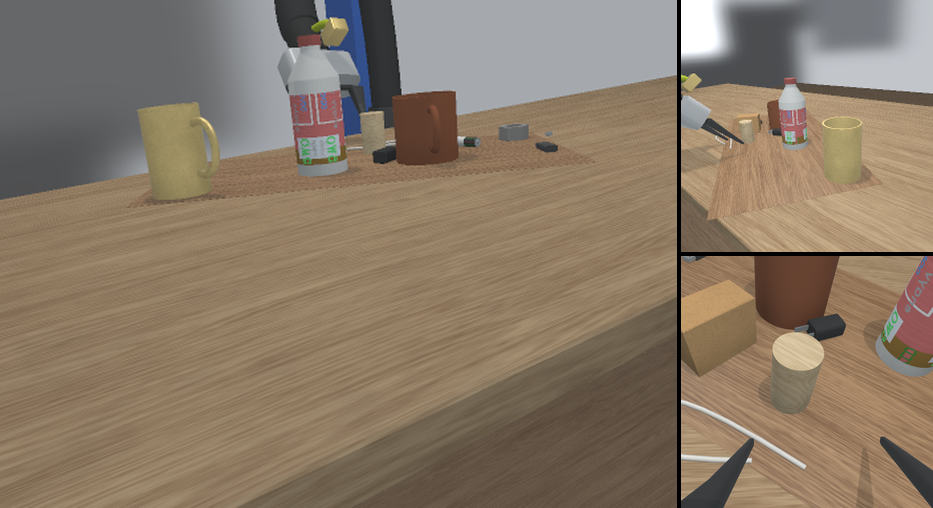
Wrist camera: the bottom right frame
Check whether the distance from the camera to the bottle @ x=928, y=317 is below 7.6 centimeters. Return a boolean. False
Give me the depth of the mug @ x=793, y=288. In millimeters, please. 213 millimeters.
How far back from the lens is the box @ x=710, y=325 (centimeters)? 17.2 centimeters.
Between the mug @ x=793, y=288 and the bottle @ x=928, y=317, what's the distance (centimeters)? 12.0 centimeters.
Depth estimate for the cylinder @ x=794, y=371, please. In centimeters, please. 14.5 centimeters.
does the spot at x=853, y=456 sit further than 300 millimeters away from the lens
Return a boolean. False
